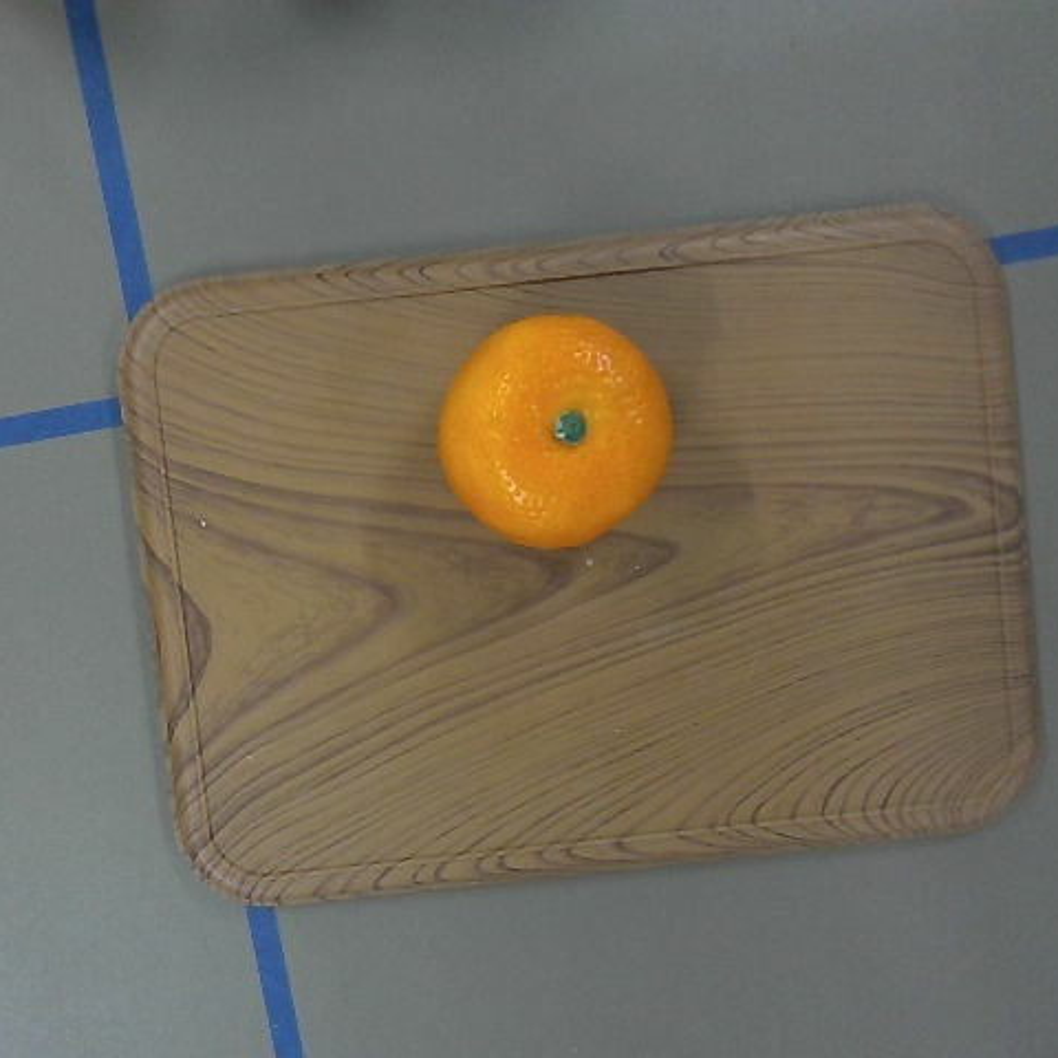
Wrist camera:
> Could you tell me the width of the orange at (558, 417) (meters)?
~0.067 m
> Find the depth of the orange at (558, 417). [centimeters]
~29.3 cm
